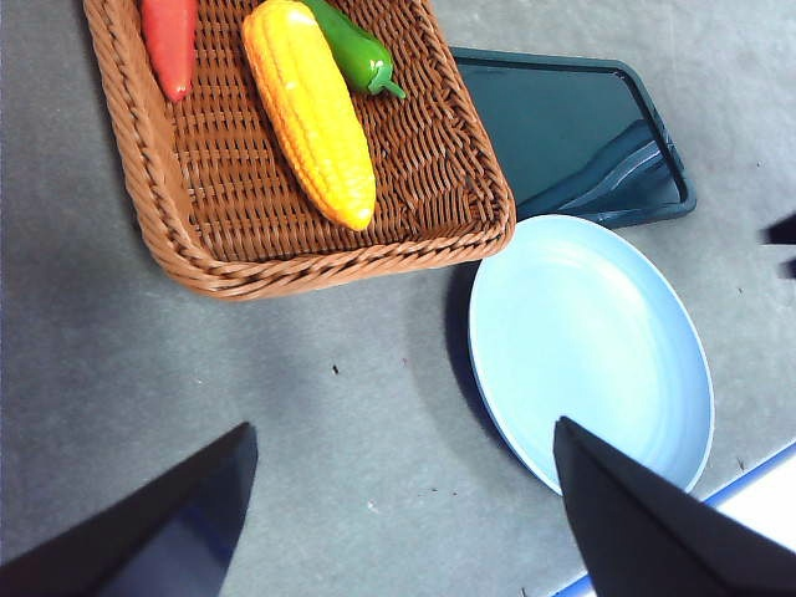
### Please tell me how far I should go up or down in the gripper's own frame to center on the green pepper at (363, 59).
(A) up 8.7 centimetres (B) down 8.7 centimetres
(A) up 8.7 centimetres

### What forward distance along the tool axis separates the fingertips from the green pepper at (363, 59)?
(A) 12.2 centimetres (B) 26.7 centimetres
(B) 26.7 centimetres

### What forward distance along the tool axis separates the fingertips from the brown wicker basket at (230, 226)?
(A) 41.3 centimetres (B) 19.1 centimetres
(B) 19.1 centimetres

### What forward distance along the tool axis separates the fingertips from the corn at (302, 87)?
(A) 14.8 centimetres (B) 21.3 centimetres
(B) 21.3 centimetres

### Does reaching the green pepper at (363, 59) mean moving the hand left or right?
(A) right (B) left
(B) left

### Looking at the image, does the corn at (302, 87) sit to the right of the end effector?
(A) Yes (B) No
(B) No

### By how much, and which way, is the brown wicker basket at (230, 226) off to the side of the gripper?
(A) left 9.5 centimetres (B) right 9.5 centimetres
(A) left 9.5 centimetres

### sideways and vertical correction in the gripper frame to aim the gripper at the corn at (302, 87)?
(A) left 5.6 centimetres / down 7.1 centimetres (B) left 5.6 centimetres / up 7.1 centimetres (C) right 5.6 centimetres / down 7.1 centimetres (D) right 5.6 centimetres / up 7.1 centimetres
(B) left 5.6 centimetres / up 7.1 centimetres

